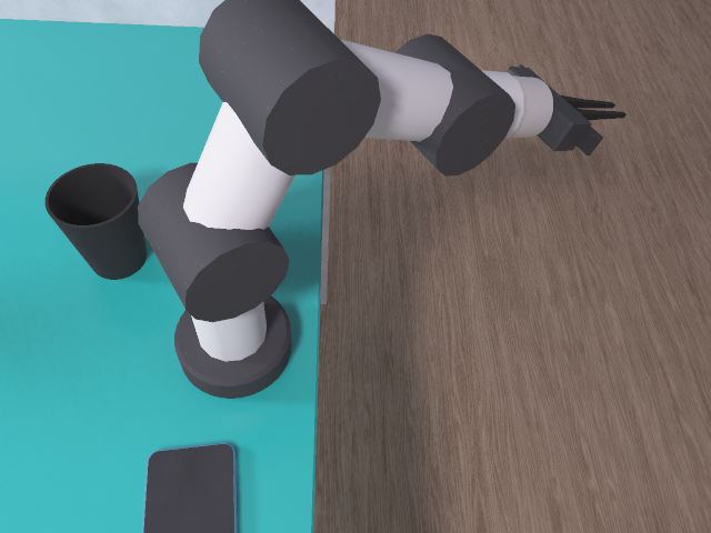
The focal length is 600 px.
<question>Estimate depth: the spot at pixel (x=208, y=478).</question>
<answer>Somewhere near 515 millimetres.</answer>
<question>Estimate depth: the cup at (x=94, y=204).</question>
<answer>Somewhere near 629 millimetres.</answer>
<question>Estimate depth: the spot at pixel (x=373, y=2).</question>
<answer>Somewhere near 2404 millimetres.</answer>
